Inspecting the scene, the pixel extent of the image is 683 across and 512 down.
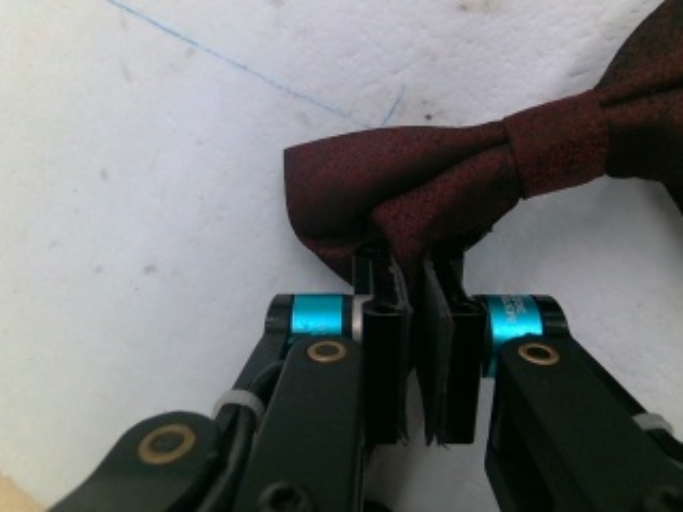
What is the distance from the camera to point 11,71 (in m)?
0.15

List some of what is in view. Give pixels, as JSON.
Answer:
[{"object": "dark red bow tie", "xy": [590, 137]}]

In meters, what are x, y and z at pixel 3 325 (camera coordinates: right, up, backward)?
(-0.102, -0.021, -0.144)

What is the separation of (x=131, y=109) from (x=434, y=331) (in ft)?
0.36

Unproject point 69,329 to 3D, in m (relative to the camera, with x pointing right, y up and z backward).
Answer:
(-0.080, -0.022, -0.138)

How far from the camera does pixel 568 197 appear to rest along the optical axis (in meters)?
0.11

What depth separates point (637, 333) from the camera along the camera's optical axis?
10.5 centimetres

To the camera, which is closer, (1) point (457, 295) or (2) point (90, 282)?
(1) point (457, 295)

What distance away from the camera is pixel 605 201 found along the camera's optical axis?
0.352 ft

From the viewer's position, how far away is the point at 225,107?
129 mm

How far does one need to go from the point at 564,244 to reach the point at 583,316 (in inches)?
0.70

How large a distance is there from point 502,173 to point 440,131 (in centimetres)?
1.4

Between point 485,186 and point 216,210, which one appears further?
point 216,210

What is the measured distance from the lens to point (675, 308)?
10.3 cm

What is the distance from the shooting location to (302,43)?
0.411 feet

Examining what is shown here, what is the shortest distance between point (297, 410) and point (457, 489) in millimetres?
77

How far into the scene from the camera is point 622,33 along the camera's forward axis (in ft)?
0.35

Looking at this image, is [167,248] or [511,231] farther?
[167,248]
